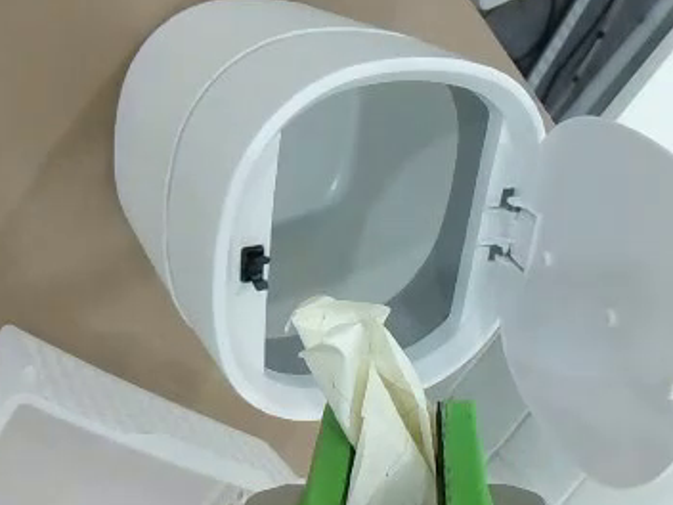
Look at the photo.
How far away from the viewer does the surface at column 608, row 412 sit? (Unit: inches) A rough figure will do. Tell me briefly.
Roughly 8 inches.
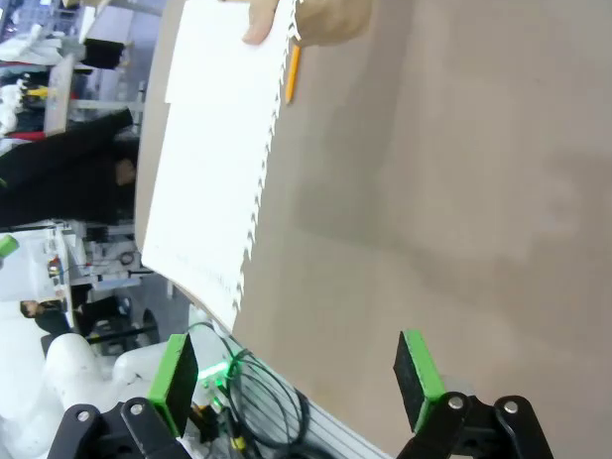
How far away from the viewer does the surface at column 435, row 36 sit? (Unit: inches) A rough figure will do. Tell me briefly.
Roughly 11 inches.
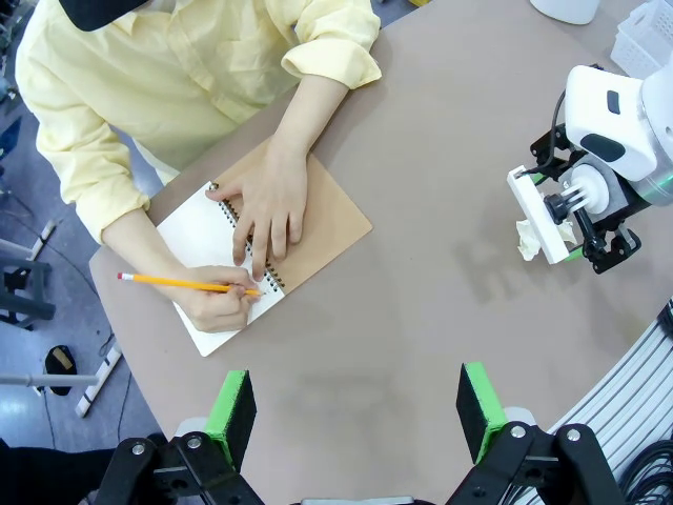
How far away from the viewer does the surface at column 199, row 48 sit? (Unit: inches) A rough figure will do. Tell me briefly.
Roughly 18 inches.
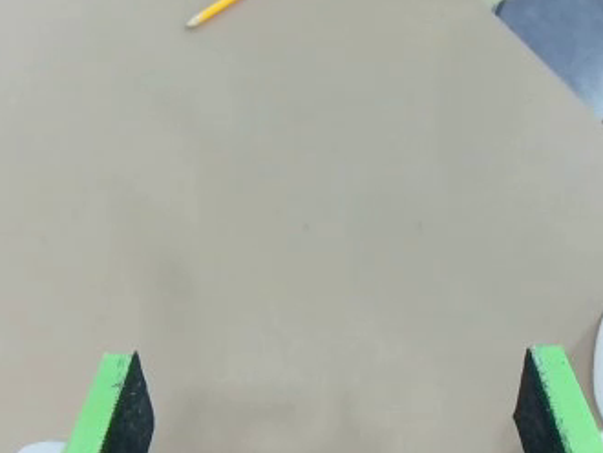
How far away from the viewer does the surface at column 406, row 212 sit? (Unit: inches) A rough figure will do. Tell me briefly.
Roughly 20 inches.
